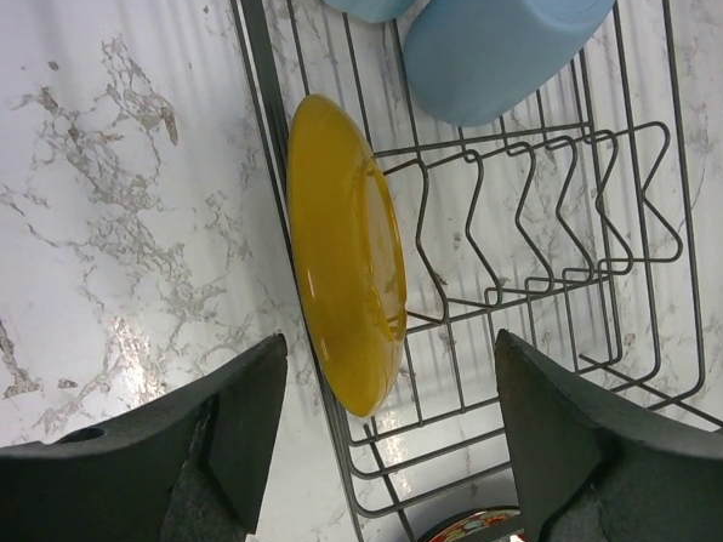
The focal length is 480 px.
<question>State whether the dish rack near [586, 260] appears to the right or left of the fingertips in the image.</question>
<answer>Right.</answer>
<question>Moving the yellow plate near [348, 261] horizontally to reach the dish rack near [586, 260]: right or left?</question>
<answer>Right.</answer>
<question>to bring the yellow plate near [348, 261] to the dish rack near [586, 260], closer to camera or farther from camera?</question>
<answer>Farther.</answer>
